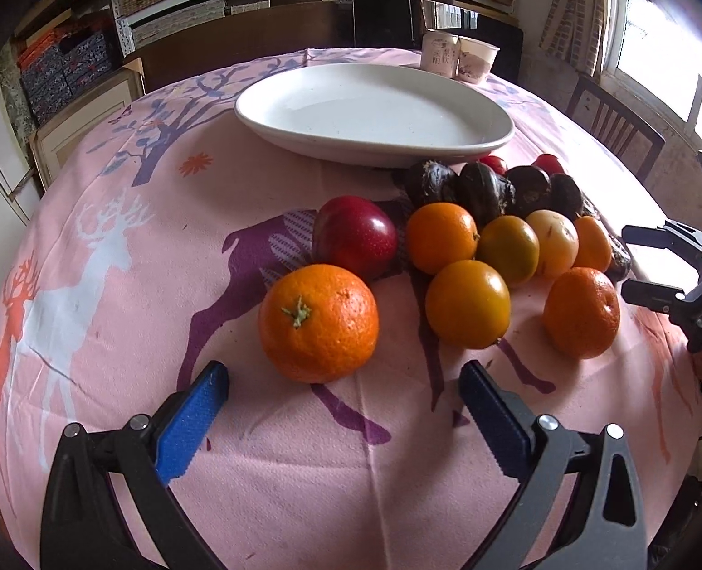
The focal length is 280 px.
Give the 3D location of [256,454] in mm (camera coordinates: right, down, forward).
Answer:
(-37, 68, 92)

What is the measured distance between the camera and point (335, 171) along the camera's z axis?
0.186 metres

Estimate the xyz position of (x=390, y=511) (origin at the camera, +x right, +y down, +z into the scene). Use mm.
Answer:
(16, 86, 79)

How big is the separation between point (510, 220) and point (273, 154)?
0.176 m

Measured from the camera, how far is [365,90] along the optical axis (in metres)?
0.275

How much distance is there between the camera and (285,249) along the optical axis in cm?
14.8

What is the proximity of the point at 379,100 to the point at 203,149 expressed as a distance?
0.190m

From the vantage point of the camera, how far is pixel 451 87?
256 mm

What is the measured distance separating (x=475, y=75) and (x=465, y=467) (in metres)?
0.534

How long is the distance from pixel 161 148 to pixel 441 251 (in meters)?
0.293

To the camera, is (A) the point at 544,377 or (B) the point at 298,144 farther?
(B) the point at 298,144

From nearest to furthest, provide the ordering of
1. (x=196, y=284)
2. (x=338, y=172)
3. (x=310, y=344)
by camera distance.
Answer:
(x=310, y=344), (x=196, y=284), (x=338, y=172)

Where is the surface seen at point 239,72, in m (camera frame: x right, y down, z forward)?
(-0.197, -0.385, 0.364)

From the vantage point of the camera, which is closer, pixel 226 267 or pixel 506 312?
pixel 506 312

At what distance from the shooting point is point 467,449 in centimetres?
9.2

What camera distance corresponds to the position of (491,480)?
0.269ft

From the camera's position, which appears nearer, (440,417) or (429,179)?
(440,417)

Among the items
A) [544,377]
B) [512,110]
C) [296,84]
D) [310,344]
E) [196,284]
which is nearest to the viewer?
[310,344]

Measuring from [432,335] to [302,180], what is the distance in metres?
0.131

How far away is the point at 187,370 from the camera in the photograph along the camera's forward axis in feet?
0.358

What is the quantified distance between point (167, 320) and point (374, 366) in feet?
0.351

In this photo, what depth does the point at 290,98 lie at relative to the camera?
0.808 feet

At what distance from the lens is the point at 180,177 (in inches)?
7.39
